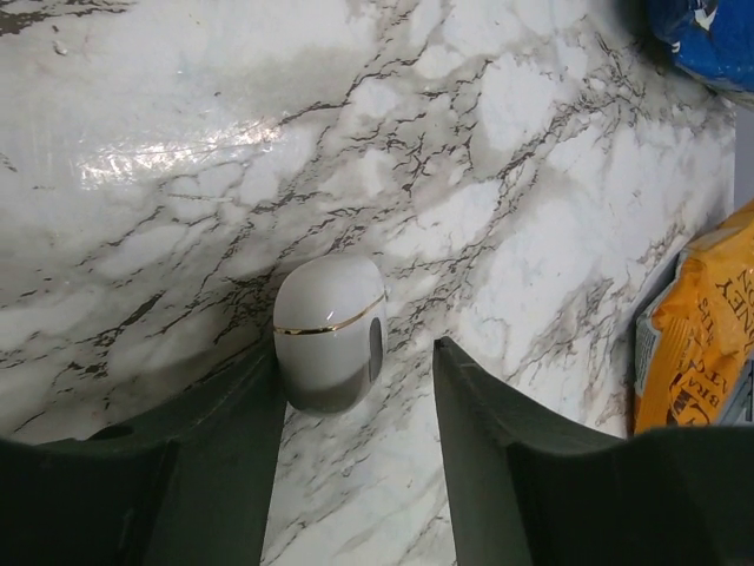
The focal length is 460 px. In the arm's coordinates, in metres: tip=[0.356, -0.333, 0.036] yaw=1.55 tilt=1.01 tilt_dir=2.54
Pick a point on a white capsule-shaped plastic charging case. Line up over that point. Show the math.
White capsule-shaped plastic charging case: pixel (331, 303)
Going straight down, the gripper lands at: (324, 337)
Error right in the picture ≈ -0.021 m
Error up in the picture ≈ 0.017 m
Picture right, in the arm's axes = (cos(yaw), sin(yaw)) = (cos(1.55), sin(1.55)) = (0.021, 1.000)
Picture up, in the arm's axes = (-sin(yaw), cos(yaw)) = (-1.000, 0.021)
Move = error right × picture right + error up × picture up = -0.021 × (0.021, 1.000) + 0.017 × (-1.000, 0.021) = (-0.017, -0.021) m
Goal = tip + move = (0.356, -0.333) + (-0.017, -0.021) = (0.339, -0.354) m
Length of the move = √((-0.017)² + (-0.021)²) = 0.027 m
Already lined up (within 0.02 m)? 0.027 ≥ 0.02, so no
